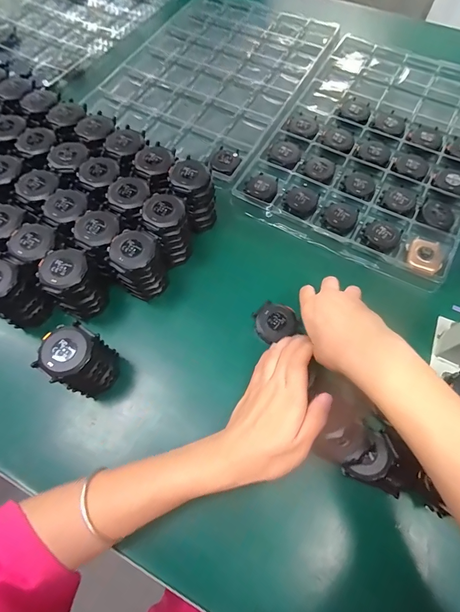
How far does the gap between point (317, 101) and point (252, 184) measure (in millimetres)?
222

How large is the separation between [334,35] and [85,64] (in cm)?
46.7

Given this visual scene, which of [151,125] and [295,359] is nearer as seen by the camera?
[295,359]

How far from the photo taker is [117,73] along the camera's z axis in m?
0.571

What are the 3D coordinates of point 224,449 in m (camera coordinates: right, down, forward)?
(-0.005, 0.129, 0.297)

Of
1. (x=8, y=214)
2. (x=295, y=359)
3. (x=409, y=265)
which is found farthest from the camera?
(x=409, y=265)

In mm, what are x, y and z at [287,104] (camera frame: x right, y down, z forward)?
(92, -327, 535)

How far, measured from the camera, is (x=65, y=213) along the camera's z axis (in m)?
0.370

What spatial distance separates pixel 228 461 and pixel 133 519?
9.0 centimetres

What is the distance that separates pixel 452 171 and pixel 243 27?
480 millimetres

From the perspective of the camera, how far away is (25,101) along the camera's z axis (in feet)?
1.461

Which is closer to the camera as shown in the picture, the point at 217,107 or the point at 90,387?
the point at 90,387

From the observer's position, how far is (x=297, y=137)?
518mm

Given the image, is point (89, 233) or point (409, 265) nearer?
point (89, 233)

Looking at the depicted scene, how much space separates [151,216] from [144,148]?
0.371ft

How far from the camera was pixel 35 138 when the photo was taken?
417 millimetres

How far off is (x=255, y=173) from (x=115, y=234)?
0.788 ft

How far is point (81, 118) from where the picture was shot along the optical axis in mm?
433

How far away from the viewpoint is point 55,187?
0.388m

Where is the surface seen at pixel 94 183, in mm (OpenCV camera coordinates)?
(-159, -144, 388)

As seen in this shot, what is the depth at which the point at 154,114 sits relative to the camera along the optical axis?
53.6 centimetres

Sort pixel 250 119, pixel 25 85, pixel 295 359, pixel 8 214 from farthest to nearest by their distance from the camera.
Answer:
pixel 250 119 > pixel 25 85 > pixel 8 214 > pixel 295 359

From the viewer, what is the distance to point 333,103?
553 mm
